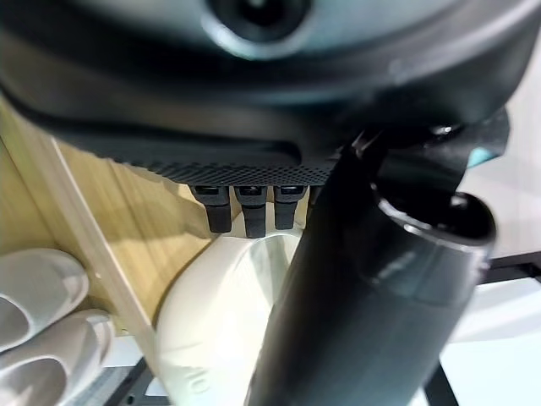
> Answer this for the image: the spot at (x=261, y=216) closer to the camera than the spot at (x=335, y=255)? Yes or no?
no
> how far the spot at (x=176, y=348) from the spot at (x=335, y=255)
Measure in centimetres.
15.6 centimetres
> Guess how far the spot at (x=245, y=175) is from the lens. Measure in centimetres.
8.7 centimetres
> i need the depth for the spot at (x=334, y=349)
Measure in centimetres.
7.0 centimetres
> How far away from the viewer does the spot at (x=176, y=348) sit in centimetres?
17.1 centimetres
